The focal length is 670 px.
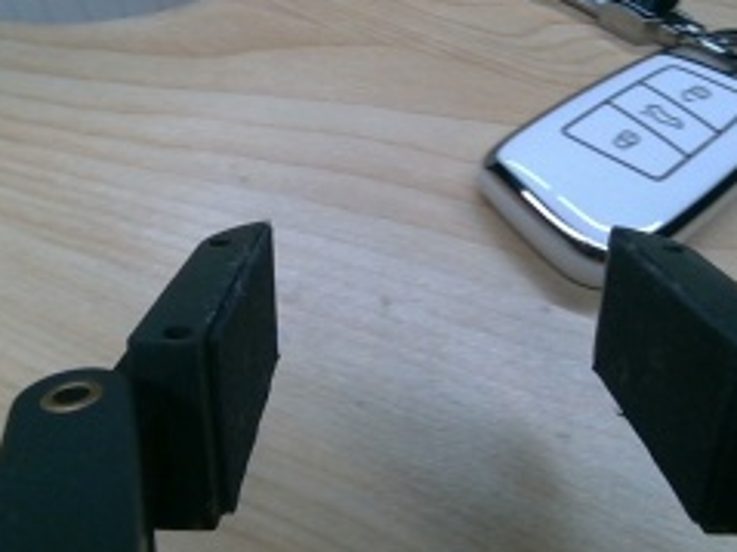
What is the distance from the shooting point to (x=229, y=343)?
0.249ft

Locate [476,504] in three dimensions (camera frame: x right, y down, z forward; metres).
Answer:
(0.019, 0.041, 0.121)

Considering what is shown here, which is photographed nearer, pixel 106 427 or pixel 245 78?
pixel 106 427

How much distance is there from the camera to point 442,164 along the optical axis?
15.8 cm

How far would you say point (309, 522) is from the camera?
0.395ft

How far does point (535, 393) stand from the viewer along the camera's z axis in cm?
13.0

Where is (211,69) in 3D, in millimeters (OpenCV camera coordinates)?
(-41, -54, 175)

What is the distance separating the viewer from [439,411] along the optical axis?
0.13 m

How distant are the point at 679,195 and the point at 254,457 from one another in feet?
0.32

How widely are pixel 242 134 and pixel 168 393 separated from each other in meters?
0.11

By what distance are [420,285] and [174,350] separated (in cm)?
8.0

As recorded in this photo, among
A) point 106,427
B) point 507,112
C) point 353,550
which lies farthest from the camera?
point 507,112

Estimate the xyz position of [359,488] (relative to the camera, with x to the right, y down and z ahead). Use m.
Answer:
(-0.002, 0.038, 0.123)

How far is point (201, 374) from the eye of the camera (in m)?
0.07

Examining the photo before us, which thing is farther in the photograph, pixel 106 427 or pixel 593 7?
pixel 593 7

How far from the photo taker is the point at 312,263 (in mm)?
146

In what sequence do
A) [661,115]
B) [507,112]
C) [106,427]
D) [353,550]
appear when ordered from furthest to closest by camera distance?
[507,112] → [661,115] → [353,550] → [106,427]

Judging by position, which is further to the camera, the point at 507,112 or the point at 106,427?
the point at 507,112

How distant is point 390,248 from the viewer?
147 mm

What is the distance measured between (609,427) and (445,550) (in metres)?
0.04

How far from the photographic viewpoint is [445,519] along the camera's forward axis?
0.12m

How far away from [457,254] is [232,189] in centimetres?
5.4
